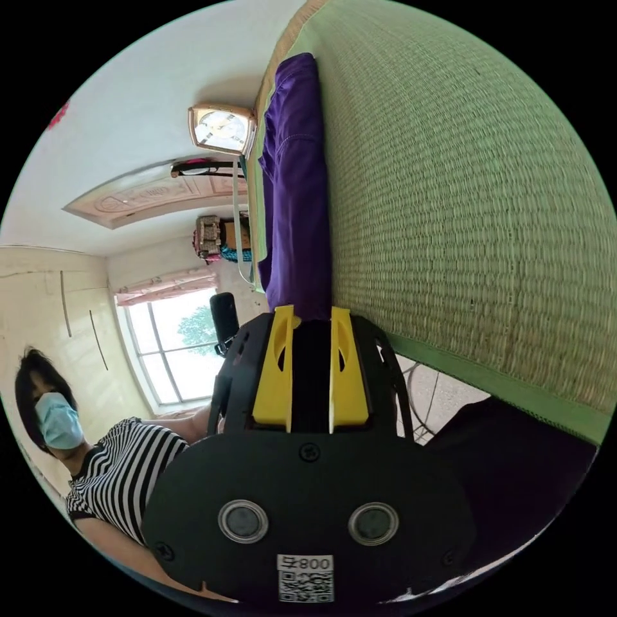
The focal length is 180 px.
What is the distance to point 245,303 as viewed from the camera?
2.96 m

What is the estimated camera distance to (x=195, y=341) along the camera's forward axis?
2.92 metres

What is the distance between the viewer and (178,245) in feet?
7.55

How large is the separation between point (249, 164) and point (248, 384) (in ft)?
3.75

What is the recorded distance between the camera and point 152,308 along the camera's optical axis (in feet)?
7.98

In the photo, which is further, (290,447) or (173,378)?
(173,378)

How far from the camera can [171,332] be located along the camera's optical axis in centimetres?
269.6

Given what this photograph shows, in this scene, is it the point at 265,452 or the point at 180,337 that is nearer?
the point at 265,452

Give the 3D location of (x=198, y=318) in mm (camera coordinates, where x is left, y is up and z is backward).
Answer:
(1997, -80, -2845)

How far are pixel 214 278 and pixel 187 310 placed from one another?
0.80 m

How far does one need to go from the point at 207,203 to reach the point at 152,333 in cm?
251.8

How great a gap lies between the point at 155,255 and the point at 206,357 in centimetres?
206.2

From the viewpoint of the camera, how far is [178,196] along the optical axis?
4.258ft

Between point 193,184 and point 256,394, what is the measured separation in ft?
6.25

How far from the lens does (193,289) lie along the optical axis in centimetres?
252.8

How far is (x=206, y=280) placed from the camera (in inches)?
102.07

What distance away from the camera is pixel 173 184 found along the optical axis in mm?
1009

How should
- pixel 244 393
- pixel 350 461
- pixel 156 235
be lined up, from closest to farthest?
pixel 350 461
pixel 244 393
pixel 156 235

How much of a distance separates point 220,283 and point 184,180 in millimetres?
1831

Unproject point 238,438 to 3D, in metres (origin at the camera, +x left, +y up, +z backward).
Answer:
(0.023, -0.039, -0.046)

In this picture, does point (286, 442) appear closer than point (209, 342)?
Yes

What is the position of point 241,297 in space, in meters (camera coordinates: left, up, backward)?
(1.161, 0.272, -2.915)

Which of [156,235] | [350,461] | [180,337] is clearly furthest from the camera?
[180,337]
